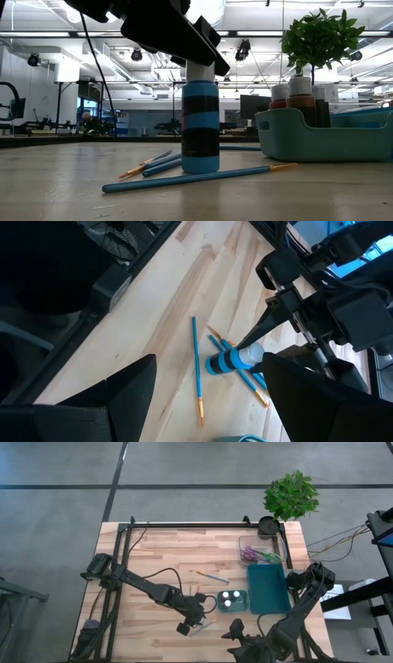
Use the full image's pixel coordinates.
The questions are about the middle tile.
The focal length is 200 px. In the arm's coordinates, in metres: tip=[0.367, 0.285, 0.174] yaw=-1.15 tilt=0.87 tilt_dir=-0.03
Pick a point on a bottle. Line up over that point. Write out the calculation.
Bottle: at (224, 362)
Spot straight below the gripper: (140, 393)
Error right in the picture ≈ 0.103 m
Error up in the picture ≈ 0.042 m
Picture right, in the arm's axes = (cos(yaw), sin(yaw)) = (cos(-1.15), sin(-1.15)) = (0.408, -0.913)
Picture up, in the arm's axes = (-sin(yaw), cos(yaw)) = (0.913, 0.408)
Move = error right × picture right + error up × picture up = 0.103 × (0.408, -0.913) + 0.042 × (0.913, 0.408) = (0.080, -0.077) m
Goal = tip + move = (0.367, 0.285) + (0.080, -0.077) = (0.447, 0.208) m
Length of the move = √(0.080² + (-0.077)²) = 0.111 m
Lined up to begin with (within 0.02 m)? 0.111 ≥ 0.02, so no
